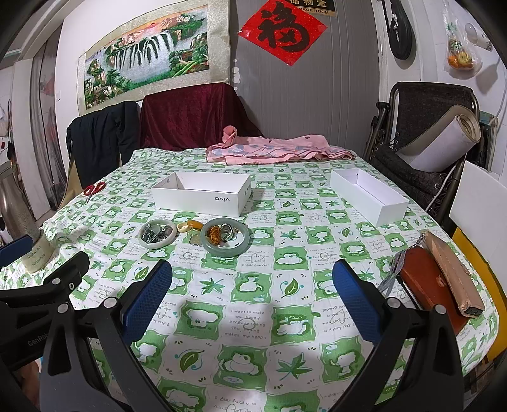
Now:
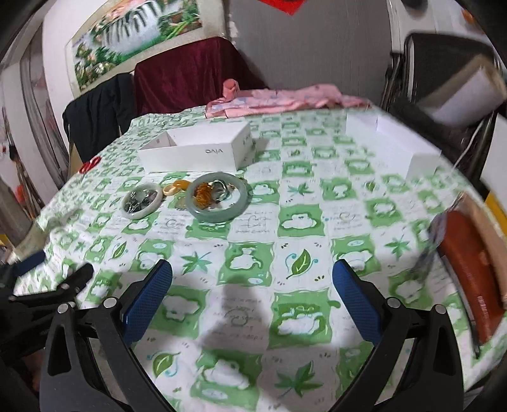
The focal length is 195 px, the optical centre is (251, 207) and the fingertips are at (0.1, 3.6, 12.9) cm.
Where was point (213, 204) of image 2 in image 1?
[221, 242]
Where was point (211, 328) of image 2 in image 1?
[228, 332]
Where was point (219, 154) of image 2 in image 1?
[226, 202]
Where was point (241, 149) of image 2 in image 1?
[243, 199]
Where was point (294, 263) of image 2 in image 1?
[286, 288]
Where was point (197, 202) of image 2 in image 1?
[210, 240]
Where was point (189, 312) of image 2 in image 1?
[210, 321]
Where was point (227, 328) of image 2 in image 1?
[240, 331]
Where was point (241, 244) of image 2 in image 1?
[247, 274]
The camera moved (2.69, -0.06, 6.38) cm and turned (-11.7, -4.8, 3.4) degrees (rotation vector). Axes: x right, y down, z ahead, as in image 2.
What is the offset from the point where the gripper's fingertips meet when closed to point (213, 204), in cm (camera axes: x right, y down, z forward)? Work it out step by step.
Match in image 1: (221, 242)
Lens distortion: small
Without the rotation = (221, 242) rotated by (11.7, 4.8, -3.4) degrees = (239, 203)
Disparity in x = 239 - 213 = 26 px
Pixels from centre = 239 - 251 = -12 px
Depth = (focal length * move right - pixels from centre * move ahead) / disparity = (195 * 2.69 - (-12) * 6.38) / 26 = (524.55 - (-76.56)) / 26 = 601.11 / 26 = 23.1 cm
Right of the camera: about -4.7 cm
Down from the camera: about -0.5 cm
From the fingertips = (right, down, depth) - fingertips = (-4.7, -0.5, 23.1) - (0.1, 3.6, 12.9) = (-4.8, -4.1, 10.2) cm
Between the fingers? no
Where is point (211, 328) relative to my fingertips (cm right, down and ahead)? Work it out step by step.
Match in image 1: (228, 332)
Lens distortion: too large to triangulate
Estimated depth: about 11.8 cm
Right of the camera: about -2.9 cm
Down from the camera: about 8.6 cm
From the fingertips = (right, down, depth) - fingertips = (-2.9, 8.6, 11.8) - (0.1, 3.6, 12.9) = (-3.0, 5.0, -1.1) cm
Between the fingers? no
